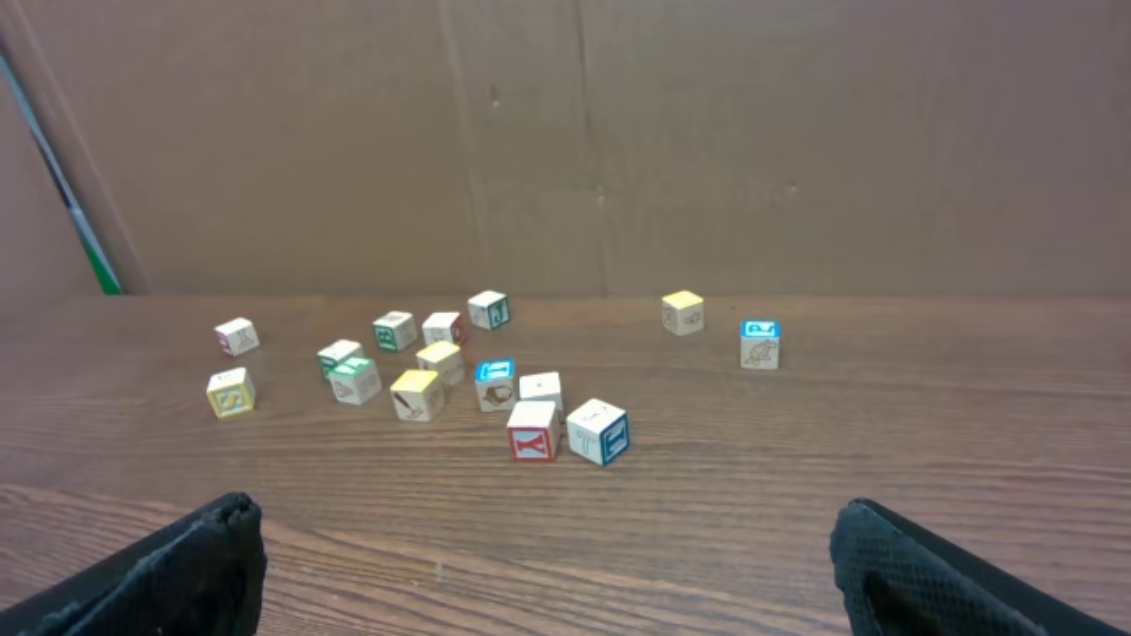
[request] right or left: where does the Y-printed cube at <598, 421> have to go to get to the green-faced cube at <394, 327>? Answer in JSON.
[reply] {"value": "left"}
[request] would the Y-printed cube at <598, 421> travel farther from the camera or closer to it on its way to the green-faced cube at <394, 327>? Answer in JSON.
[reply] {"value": "farther"}
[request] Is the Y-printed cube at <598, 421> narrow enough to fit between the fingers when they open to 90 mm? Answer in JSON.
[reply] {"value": true}
